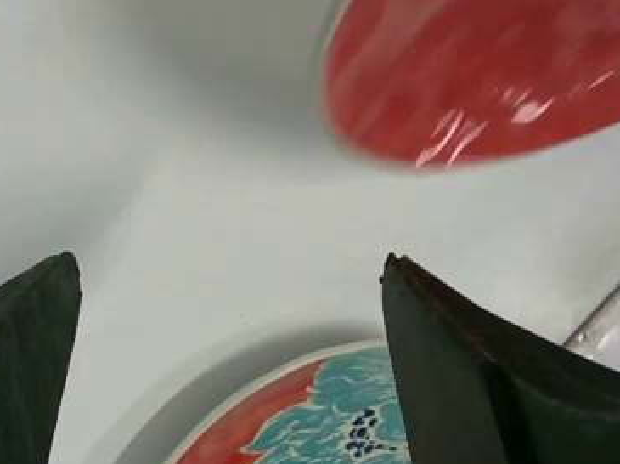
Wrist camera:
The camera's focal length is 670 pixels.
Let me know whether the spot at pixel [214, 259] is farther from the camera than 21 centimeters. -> yes
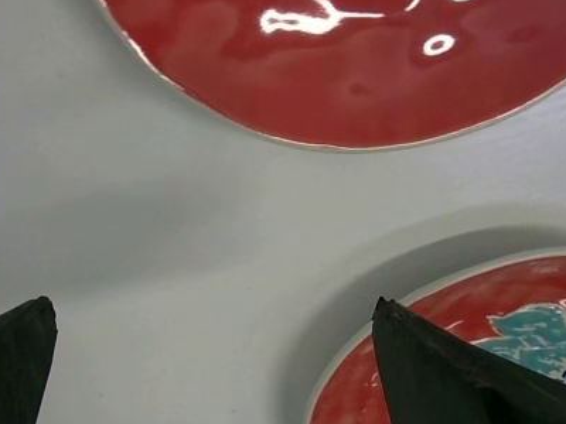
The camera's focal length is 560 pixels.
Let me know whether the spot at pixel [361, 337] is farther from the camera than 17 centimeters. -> yes
